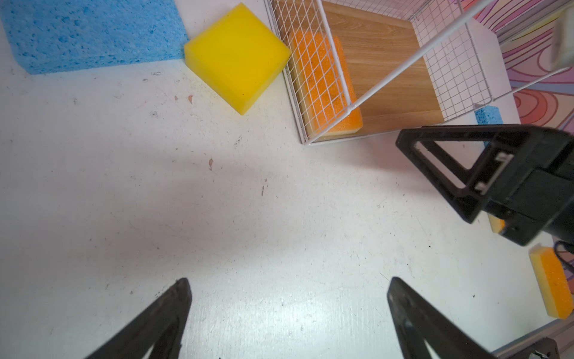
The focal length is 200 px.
Should a gripper that must stay clear of the yellow sponge at (236, 55) avoid moving right from the thin speckled blue sponge at (70, 35), as seen by the camera?
yes
In the horizontal range covered by the yellow sponge at (236, 55) and the thin speckled blue sponge at (70, 35), is the thin speckled blue sponge at (70, 35) at the left or right end?
left
